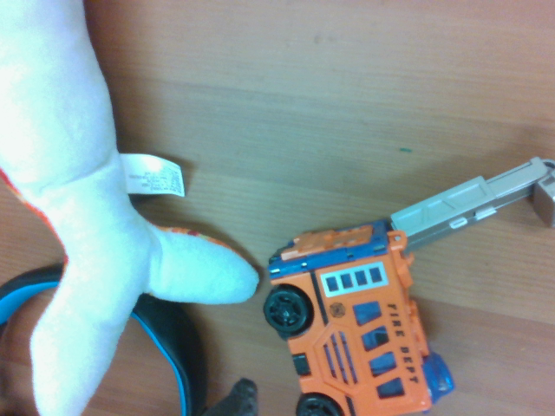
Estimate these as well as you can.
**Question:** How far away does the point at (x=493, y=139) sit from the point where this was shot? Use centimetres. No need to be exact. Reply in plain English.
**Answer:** Looking through the camera, the point at (x=493, y=139) is about 23 centimetres away.

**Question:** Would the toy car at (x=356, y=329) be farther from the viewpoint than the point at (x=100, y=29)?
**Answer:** No.

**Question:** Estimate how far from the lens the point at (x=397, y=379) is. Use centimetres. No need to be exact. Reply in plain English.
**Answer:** The camera is separated from the point at (x=397, y=379) by 20 centimetres.

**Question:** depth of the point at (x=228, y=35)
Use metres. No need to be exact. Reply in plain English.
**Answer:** In camera coordinates, the point at (x=228, y=35) has a depth of 0.25 metres.

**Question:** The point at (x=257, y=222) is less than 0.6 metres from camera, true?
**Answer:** Yes.

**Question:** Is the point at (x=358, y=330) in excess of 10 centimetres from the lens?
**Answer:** Yes.

